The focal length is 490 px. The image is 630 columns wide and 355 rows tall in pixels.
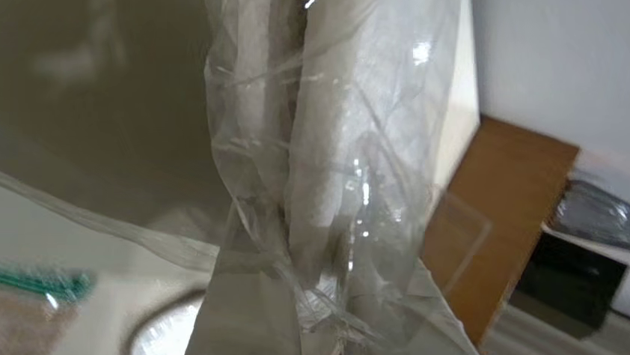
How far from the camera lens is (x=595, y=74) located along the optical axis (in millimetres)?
561

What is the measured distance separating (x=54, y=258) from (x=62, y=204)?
0.052 meters

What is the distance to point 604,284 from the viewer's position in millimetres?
972

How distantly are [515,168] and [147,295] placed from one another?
1.881ft

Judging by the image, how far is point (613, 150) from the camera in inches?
28.55

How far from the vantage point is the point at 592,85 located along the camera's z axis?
0.587 m

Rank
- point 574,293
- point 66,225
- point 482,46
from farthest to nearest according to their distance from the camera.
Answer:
point 574,293
point 482,46
point 66,225

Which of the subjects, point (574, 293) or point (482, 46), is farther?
point (574, 293)

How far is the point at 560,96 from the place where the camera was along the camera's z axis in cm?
64.4

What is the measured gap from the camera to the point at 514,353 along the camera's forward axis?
7.511ft

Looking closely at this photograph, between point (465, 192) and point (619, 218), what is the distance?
0.292 metres

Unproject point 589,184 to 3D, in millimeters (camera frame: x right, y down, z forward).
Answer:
(456, 13, 874)

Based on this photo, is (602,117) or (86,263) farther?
(602,117)

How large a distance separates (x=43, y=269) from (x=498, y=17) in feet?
1.662

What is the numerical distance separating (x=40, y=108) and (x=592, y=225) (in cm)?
88.4

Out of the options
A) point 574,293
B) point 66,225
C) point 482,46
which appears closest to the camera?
point 66,225

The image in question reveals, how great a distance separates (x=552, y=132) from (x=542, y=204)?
0.352ft

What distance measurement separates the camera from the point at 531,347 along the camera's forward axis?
227.4cm

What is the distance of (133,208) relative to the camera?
0.466 m

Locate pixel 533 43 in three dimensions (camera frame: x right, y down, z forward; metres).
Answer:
(0.230, -0.142, 0.554)

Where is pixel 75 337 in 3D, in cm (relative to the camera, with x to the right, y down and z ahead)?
(-26.5, 17.6, 50.6)

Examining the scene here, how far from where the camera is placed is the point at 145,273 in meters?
0.567

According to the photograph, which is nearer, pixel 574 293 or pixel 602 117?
pixel 602 117
